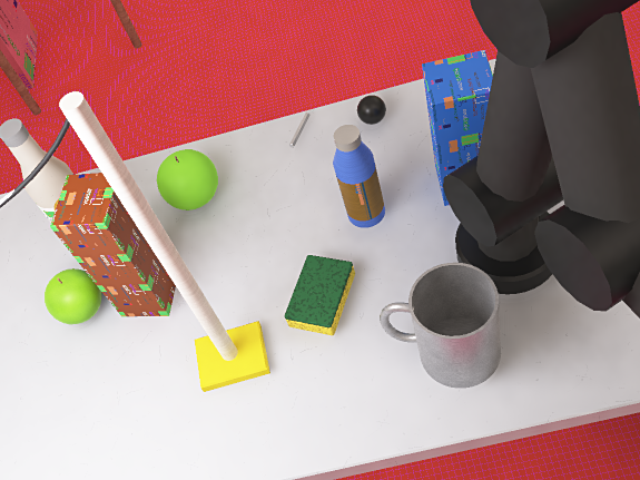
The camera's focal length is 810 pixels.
From the viewpoint of this photo, the bottle at [357, 178] is 956 mm away.
The depth of the box at [456, 108] is 892 mm.
From the mug at [452, 313] to the spot at pixel [563, 7] it is 448 mm.
